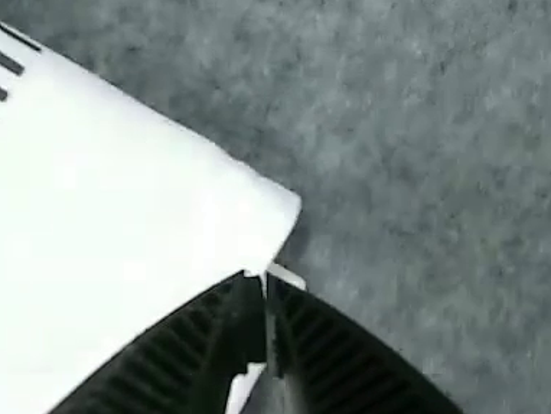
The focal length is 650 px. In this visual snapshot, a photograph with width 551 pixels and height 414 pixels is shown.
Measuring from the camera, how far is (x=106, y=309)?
0.15 metres

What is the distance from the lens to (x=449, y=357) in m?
0.18

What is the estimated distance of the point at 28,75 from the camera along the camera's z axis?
14.9 cm

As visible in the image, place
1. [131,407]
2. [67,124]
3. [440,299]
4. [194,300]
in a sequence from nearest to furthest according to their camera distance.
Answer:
[131,407], [194,300], [67,124], [440,299]

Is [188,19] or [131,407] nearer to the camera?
[131,407]

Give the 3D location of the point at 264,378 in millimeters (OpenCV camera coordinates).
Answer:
(-3, 47, 179)

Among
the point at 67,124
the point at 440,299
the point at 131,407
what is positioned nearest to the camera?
the point at 131,407

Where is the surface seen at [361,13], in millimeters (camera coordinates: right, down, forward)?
(21, -46, 157)

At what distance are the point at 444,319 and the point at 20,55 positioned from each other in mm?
126

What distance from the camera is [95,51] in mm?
154

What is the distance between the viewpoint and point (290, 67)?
0.520 feet

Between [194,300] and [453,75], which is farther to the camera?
[453,75]

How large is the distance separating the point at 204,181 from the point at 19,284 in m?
0.05

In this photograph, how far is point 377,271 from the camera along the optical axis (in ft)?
0.57

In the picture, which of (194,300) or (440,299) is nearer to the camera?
(194,300)

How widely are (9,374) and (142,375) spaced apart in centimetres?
7.3

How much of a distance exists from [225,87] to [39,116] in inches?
1.69

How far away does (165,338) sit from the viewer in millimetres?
112

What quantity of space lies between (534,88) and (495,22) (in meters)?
0.02

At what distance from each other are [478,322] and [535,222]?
1.25 inches

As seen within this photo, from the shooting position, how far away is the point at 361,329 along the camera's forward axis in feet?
0.38

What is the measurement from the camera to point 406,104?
16.3 cm

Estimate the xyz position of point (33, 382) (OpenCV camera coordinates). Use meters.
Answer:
(-0.058, 0.042, 0.160)
